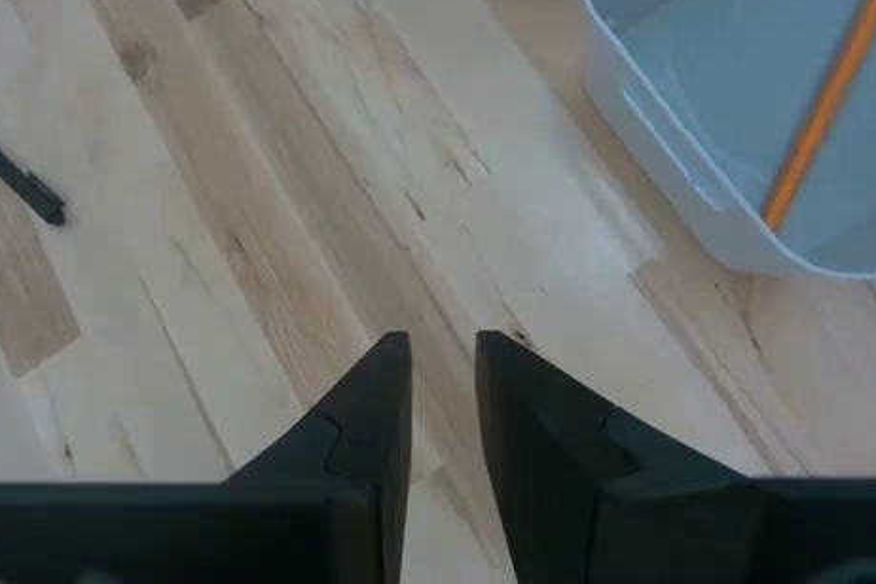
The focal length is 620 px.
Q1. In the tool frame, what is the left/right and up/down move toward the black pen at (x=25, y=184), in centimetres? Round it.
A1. Left: 21 centimetres; down: 3 centimetres

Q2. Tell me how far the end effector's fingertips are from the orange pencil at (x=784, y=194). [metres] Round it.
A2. 0.21 metres

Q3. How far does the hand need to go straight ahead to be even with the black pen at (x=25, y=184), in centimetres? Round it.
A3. 23 centimetres

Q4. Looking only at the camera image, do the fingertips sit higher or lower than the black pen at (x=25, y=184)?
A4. Lower

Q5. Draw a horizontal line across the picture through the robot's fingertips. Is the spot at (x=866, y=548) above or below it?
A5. Below

